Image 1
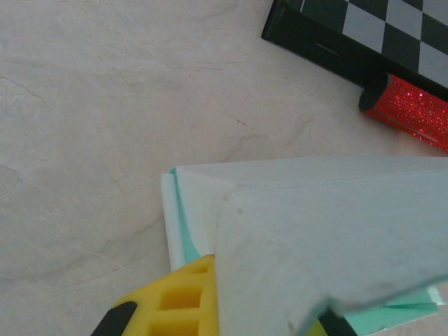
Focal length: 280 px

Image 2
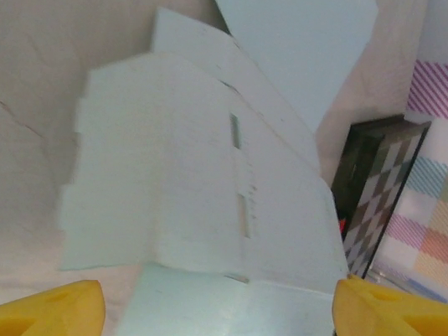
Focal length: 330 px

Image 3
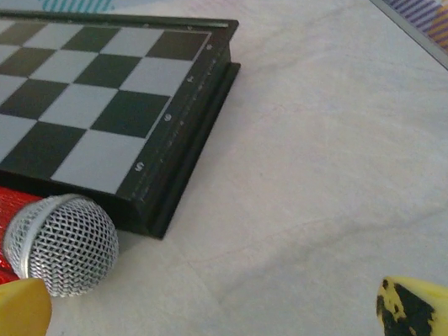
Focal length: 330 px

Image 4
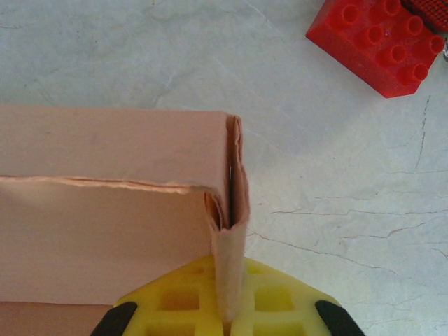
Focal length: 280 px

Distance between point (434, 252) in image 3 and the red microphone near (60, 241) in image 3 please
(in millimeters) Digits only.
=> 189
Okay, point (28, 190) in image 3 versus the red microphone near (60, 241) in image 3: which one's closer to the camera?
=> red microphone near (60, 241) in image 3
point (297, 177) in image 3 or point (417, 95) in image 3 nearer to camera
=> point (297, 177) in image 3
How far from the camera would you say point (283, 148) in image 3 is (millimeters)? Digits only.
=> 233
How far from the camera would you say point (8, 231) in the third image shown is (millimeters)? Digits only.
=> 154
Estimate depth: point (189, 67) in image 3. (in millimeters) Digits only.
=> 233
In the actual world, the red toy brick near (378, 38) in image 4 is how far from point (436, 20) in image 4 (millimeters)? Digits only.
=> 32
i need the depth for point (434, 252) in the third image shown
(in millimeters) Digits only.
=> 179
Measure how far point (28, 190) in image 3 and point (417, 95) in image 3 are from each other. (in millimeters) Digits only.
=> 279
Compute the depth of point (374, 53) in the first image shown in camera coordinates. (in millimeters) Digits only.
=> 236
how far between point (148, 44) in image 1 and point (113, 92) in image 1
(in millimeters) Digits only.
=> 54
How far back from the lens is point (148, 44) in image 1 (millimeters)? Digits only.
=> 225
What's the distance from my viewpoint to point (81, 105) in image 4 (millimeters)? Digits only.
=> 134
